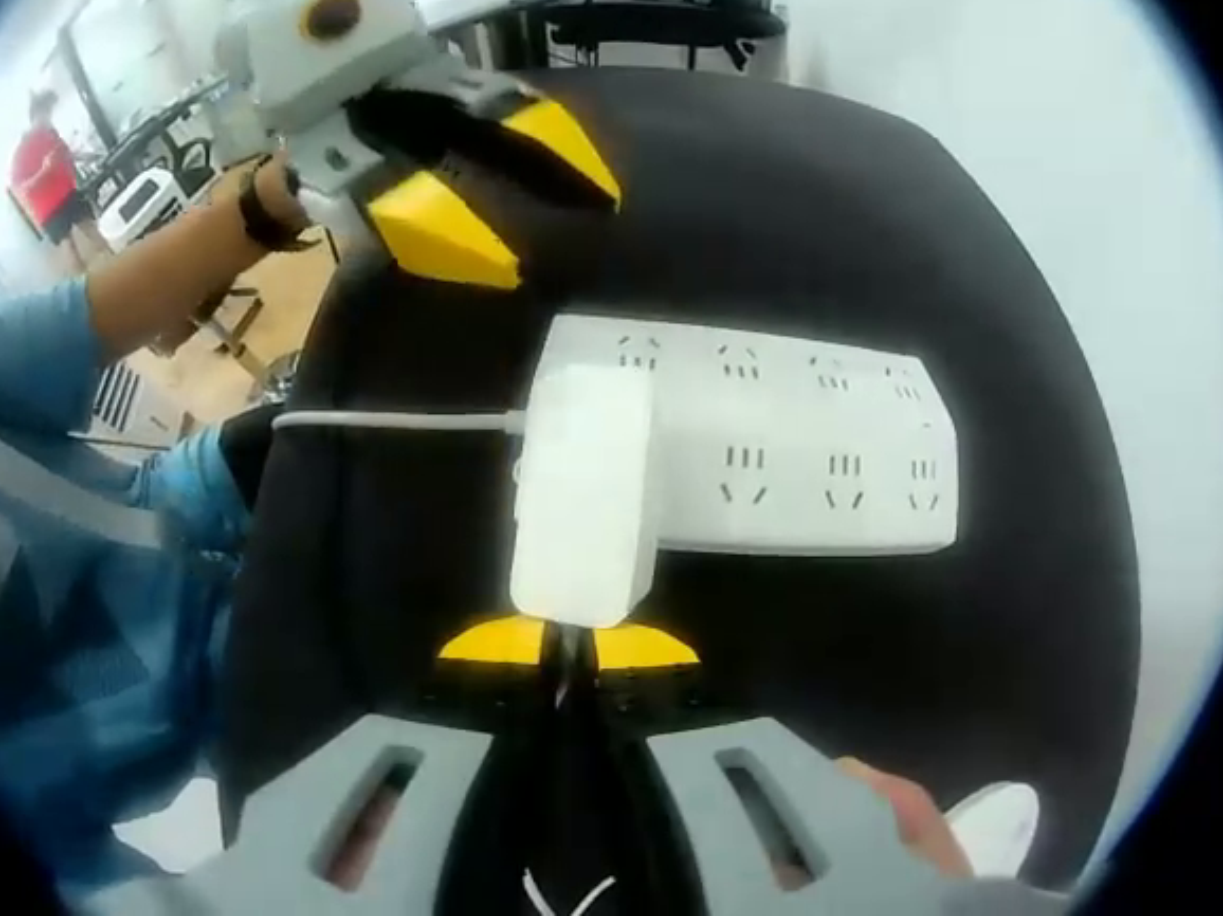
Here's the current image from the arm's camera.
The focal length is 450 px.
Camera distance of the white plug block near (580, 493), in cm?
11.2 cm or so.
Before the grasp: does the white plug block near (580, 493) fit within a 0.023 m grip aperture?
no
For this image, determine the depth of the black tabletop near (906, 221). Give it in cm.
About 28.3 cm from the camera.
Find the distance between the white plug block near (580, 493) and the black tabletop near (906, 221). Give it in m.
I get 0.388 m.
